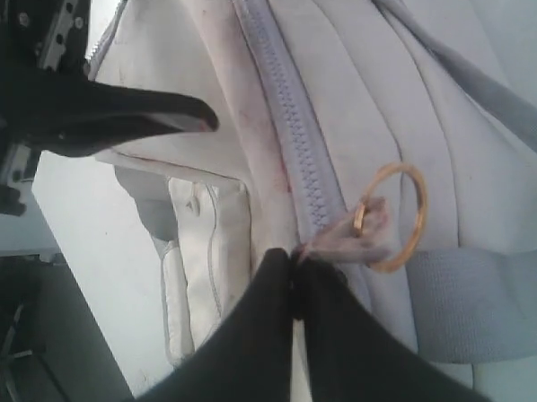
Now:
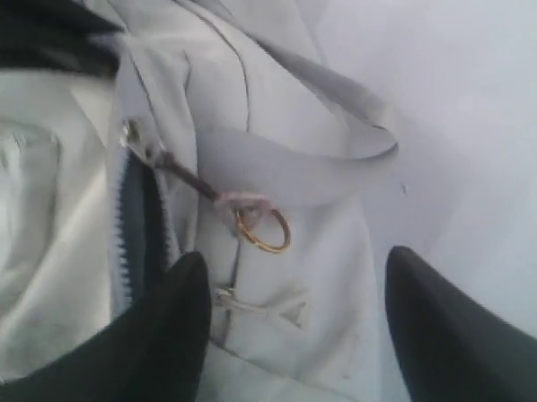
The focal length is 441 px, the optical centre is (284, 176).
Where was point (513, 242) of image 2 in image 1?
out of view
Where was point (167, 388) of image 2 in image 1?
on the gripper
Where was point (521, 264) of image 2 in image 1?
out of view
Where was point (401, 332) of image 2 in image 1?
on the gripper
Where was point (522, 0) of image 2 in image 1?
out of view
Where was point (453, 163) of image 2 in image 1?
out of view
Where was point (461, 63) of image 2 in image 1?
out of view
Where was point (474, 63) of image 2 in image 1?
out of view
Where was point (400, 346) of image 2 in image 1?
on the gripper
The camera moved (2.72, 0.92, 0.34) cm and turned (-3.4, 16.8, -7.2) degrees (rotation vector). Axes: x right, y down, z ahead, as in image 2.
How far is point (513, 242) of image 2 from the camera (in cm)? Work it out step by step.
In image 1: out of view, so can't triangulate
Estimated depth ≈ 22.9 cm
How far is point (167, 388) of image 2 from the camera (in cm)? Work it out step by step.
In image 1: it moves with the camera, so can't triangulate
Estimated depth ≈ 8.2 cm
